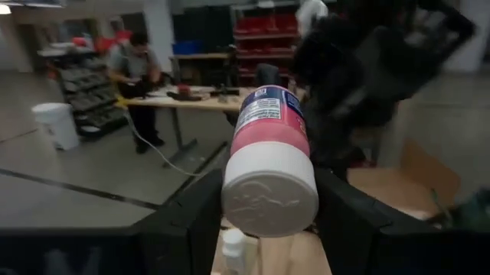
[request] Sorting items by how far they are from the camera, farthest first, does the white bottle at 233,236 come after the white cap at 269,195?
[reply] no
[request] To get the white bottle at 233,236 sharp after focusing on the white cap at 269,195, would the focus have to move farther out?
[reply] yes
